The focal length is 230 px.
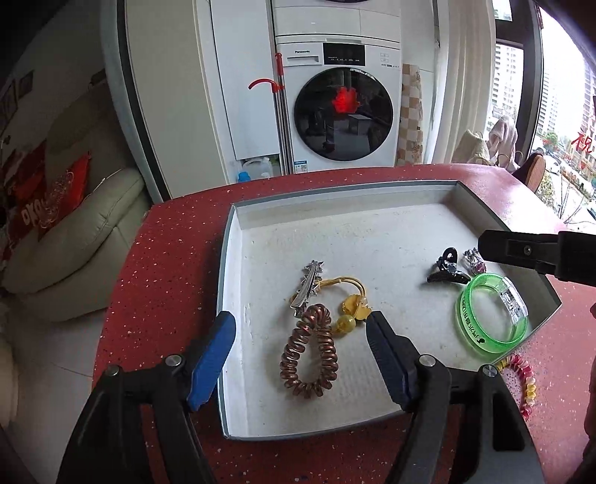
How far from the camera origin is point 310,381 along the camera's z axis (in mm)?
134

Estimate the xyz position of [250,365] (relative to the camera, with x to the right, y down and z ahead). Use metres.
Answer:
(-0.035, 0.078, 0.146)

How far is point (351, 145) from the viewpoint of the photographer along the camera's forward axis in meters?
1.052

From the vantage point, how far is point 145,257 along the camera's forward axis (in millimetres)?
240

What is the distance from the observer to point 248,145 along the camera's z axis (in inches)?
40.37

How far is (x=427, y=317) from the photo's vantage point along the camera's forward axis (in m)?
0.157

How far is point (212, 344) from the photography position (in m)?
0.083

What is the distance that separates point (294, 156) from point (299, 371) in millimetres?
1085

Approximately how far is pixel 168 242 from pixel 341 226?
0.210m

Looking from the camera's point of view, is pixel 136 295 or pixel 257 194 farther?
pixel 257 194

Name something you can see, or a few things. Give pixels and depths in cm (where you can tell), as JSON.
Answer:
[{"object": "sofa", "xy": [75, 253]}, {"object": "sparkly pink clip", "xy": [473, 260], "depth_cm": 17.8}, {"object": "shallow white tray", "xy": [238, 282], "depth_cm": 19.4}, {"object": "silver hair clip", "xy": [308, 285], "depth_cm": 18.1}, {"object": "copper spiral hair tie", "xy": [308, 353]}, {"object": "green bangle", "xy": [491, 312]}]

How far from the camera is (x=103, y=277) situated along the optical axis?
0.593 meters

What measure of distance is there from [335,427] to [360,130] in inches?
46.23

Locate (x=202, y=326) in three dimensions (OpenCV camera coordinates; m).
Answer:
(-0.082, 0.060, 0.174)

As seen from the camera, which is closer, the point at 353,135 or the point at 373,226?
the point at 373,226

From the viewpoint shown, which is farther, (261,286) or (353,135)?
(353,135)

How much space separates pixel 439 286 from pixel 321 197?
0.485 ft

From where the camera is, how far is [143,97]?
515 millimetres
